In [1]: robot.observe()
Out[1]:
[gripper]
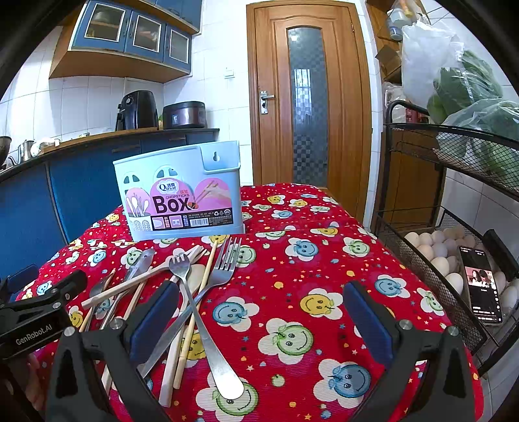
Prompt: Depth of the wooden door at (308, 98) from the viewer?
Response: 114.7 cm

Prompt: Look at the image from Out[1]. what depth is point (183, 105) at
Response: 106.5 cm

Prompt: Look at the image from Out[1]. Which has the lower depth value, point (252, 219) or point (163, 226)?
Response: Point (163, 226)

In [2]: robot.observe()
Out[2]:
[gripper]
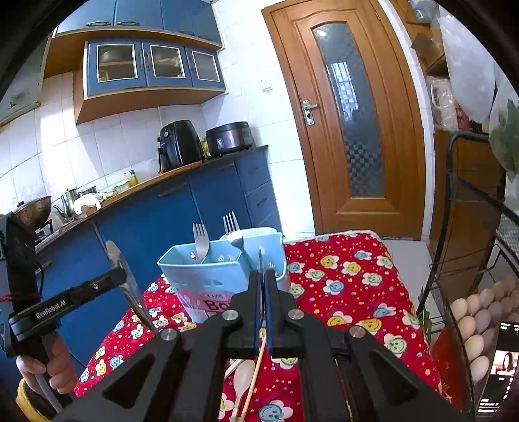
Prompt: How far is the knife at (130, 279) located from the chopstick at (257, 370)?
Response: 19.1 cm

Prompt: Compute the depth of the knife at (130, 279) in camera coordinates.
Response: 17.2 cm

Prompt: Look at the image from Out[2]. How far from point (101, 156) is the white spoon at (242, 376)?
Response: 126.3 cm

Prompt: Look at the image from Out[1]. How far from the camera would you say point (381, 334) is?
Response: 6.1 cm

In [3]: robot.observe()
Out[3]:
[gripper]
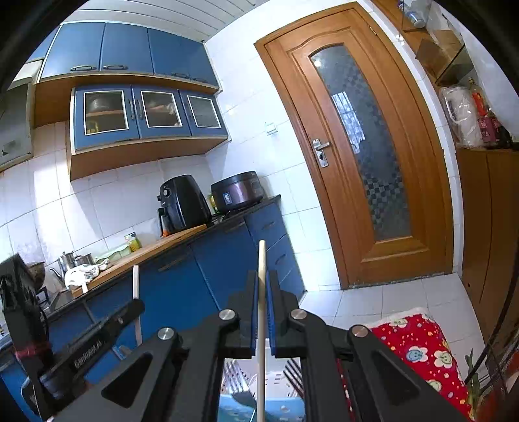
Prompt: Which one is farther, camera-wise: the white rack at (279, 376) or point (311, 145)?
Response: Point (311, 145)

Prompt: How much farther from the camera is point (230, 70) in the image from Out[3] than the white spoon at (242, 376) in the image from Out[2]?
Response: 98.2 cm

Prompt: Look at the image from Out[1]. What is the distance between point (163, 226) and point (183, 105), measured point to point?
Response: 118.4 cm

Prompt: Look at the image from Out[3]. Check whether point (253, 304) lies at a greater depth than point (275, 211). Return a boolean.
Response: False

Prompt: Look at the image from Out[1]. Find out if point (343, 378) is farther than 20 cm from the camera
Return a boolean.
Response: False

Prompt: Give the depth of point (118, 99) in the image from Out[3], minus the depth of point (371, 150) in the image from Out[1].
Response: -49.0 cm

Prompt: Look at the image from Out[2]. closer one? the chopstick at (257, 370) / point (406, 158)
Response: The chopstick at (257, 370)

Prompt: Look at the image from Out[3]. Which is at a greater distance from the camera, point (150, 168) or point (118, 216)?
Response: Point (150, 168)

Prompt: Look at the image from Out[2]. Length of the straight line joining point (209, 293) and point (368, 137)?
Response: 128.9 cm

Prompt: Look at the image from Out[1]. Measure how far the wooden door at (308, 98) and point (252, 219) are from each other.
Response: 123.0 cm

